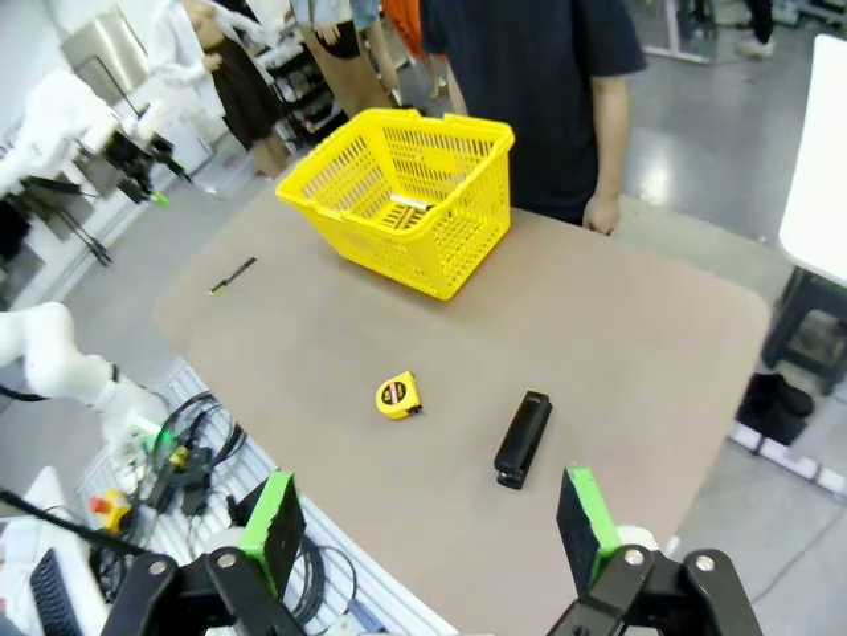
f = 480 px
[request] How wide must the gripper open to fit around the tape measure at pixel (399, 400)? No need to be exact. Don't use digits.
[reply] Six centimetres
[request] Between the yellow lattice plastic basket at pixel (404, 191) and the tape measure at pixel (399, 400), which is further from where the shot was taken?
[reply] The yellow lattice plastic basket
